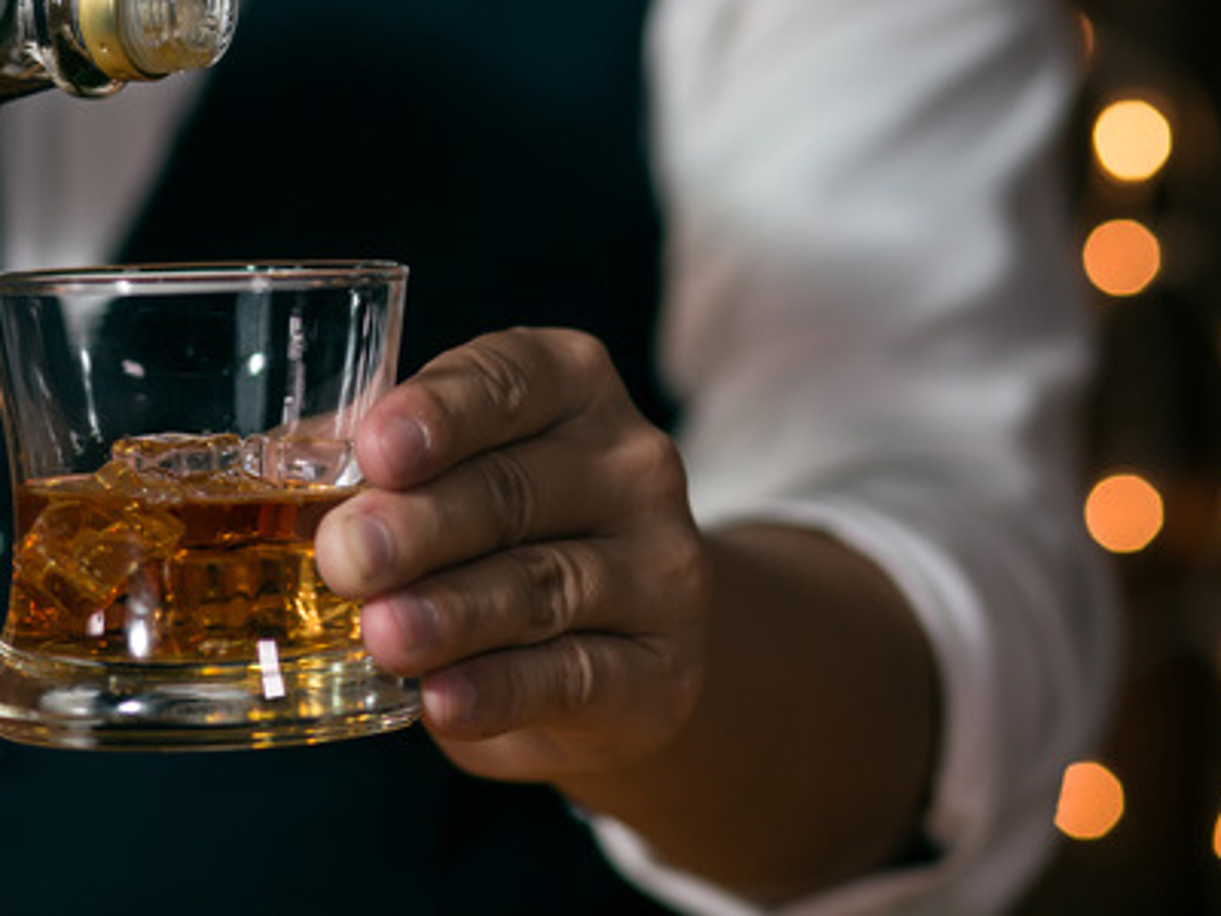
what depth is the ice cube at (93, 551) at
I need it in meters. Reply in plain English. The camera is separated from the ice cube at (93, 551) by 0.628 meters.
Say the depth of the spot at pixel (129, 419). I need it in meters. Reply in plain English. Looking through the camera, the spot at pixel (129, 419) is about 0.629 meters away.
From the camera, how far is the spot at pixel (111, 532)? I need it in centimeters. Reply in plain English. The range from the camera to the spot at pixel (111, 532) is 62.5 centimeters.
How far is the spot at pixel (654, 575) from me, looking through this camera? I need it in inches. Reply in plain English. The distance between the lens and the spot at pixel (654, 575) is 25.8 inches.
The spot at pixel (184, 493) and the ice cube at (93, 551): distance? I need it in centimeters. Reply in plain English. From the spot at pixel (184, 493) to the ice cube at (93, 551) it is 2.2 centimeters.
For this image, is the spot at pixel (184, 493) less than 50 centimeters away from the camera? no
